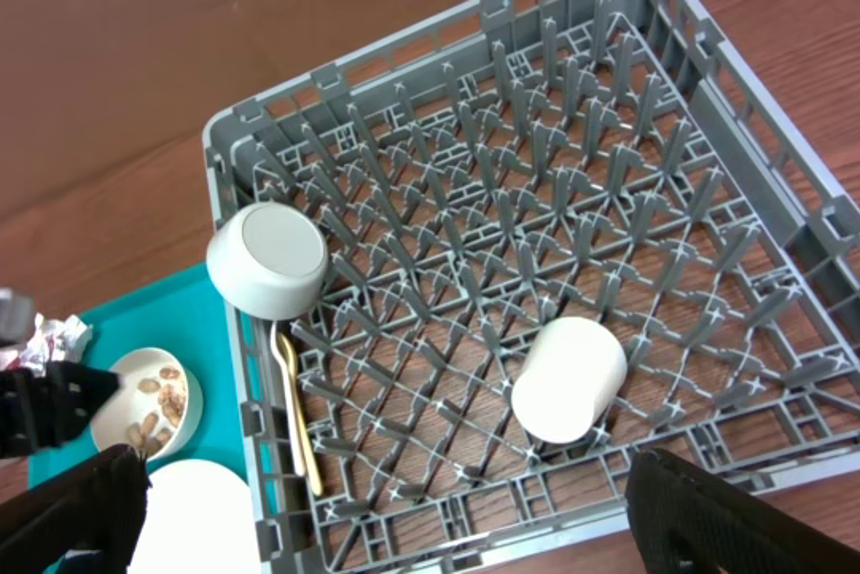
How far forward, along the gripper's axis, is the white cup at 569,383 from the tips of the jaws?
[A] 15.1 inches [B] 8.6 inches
B
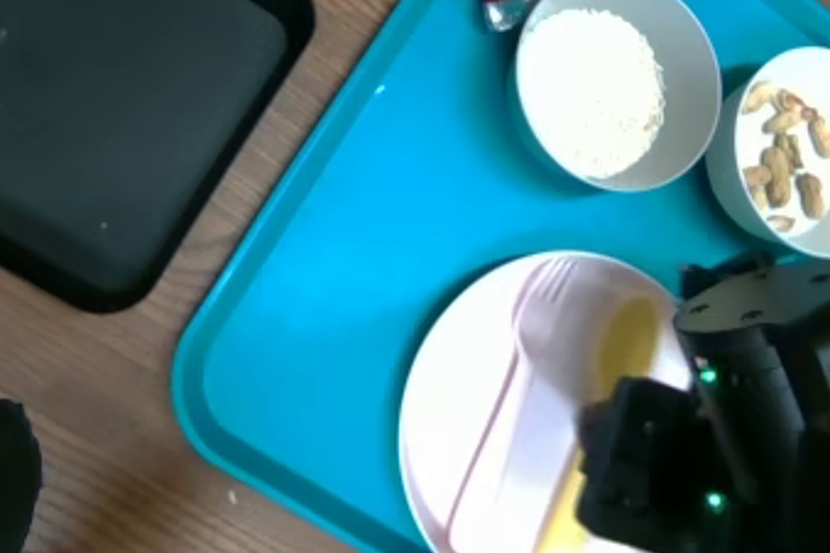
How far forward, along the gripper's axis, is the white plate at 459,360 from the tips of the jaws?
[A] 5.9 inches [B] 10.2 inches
B
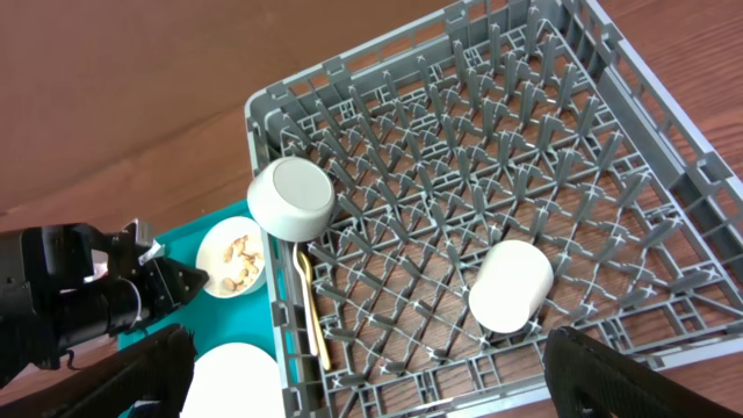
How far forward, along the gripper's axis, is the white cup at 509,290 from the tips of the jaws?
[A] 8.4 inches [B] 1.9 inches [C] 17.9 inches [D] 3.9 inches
A
